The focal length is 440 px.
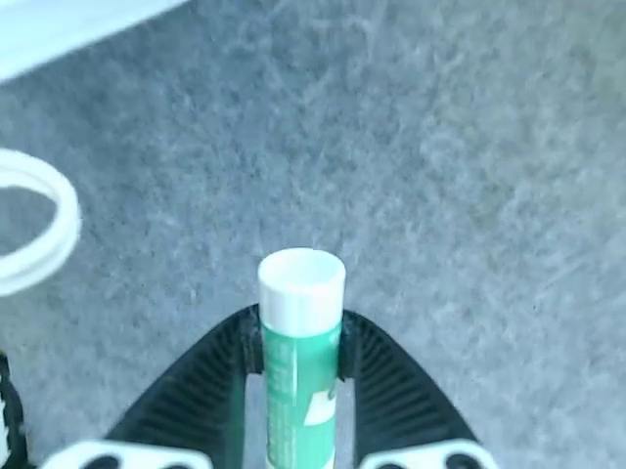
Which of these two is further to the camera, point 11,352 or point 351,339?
point 11,352

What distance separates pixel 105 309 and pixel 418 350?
157mm

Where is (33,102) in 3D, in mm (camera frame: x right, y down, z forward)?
(-131, -60, 198)

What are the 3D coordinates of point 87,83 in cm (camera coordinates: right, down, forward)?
(-10.5, -6.7, 19.5)

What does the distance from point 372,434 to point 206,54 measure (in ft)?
0.56

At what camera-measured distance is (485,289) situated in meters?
0.22

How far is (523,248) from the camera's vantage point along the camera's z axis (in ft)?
0.69

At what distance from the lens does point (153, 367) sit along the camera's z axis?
0.22m

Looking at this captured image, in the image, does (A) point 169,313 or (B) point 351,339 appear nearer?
(B) point 351,339

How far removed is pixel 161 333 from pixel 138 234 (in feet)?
0.17

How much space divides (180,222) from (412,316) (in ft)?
0.40

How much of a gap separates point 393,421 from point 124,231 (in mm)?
169

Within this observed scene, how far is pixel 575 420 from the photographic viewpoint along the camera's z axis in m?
0.23

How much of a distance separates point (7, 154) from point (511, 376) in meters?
0.27

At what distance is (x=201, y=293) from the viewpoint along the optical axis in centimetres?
21.6

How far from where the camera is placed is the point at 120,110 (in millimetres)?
198

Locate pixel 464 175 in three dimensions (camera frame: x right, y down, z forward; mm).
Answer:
(64, -28, 204)

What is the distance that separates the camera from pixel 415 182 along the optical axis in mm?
204

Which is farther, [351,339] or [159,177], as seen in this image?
[159,177]

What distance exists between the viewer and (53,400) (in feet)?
0.75

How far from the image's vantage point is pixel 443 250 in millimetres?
212
